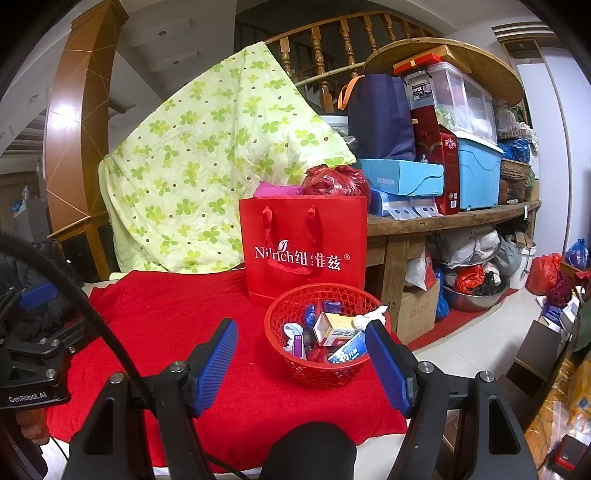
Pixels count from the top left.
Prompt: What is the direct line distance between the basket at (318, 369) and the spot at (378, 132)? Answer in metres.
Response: 0.750

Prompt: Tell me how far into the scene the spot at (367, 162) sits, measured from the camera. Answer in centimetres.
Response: 72.4

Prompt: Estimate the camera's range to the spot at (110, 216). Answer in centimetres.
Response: 101.3

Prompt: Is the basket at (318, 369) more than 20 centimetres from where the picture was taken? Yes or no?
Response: yes

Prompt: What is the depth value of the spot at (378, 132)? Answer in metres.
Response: 0.668

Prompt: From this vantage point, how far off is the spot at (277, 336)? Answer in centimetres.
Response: 43.8

